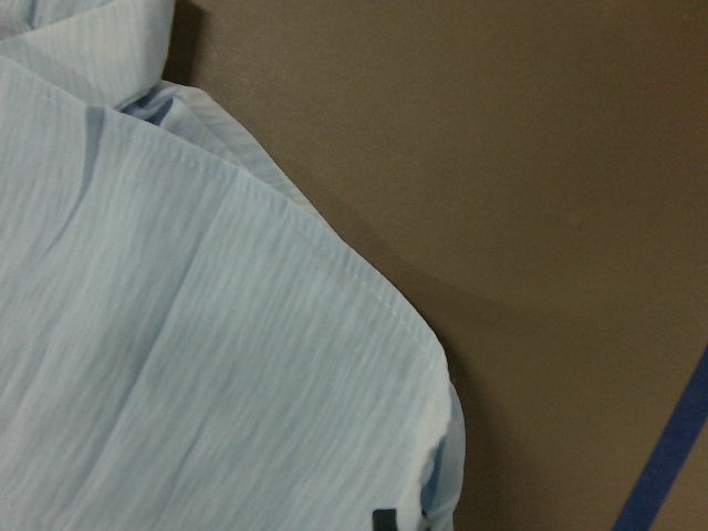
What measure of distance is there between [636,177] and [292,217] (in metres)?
0.12

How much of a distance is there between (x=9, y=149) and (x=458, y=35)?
186 millimetres

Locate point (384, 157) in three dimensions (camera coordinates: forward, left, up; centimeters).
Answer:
(18.7, -1.1, 3.9)

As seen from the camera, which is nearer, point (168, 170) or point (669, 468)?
point (669, 468)

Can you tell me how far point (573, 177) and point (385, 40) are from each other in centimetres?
8.3

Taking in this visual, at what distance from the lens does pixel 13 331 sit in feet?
0.69

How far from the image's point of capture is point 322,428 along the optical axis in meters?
0.18

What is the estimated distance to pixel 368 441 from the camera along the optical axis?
0.18 metres

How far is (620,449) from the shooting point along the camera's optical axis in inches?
6.69

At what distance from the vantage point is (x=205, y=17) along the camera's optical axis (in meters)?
0.20

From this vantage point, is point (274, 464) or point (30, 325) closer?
point (274, 464)

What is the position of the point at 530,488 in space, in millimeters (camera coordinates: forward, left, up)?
(174, -60, -77)

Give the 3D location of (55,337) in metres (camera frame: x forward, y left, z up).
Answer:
(0.205, 0.120, -0.030)

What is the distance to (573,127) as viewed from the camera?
0.17 metres

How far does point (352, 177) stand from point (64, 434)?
0.15 m

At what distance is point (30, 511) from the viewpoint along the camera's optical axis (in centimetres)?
20.3

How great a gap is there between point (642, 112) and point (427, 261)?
8.7cm

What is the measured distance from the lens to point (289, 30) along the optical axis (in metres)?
0.20

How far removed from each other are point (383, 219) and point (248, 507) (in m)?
0.12

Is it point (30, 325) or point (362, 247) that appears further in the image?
point (30, 325)

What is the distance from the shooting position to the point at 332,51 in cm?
19.1
